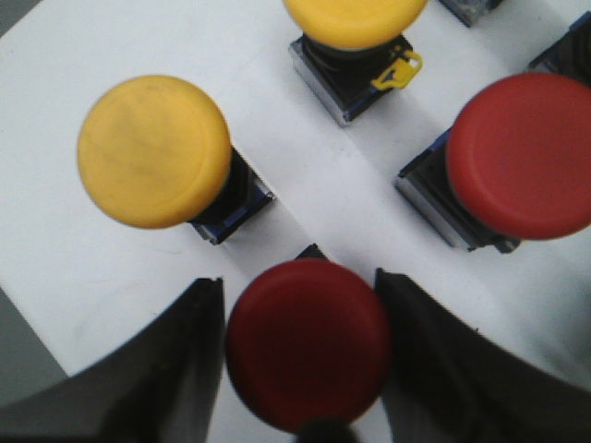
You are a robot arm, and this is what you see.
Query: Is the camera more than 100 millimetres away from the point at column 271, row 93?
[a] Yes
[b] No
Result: [a]
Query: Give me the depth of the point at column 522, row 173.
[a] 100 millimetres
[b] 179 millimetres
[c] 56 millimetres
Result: [a]
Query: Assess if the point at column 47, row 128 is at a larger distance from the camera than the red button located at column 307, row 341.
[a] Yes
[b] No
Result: [a]
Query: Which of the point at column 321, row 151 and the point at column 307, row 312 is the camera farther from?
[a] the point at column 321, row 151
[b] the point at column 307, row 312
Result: [a]
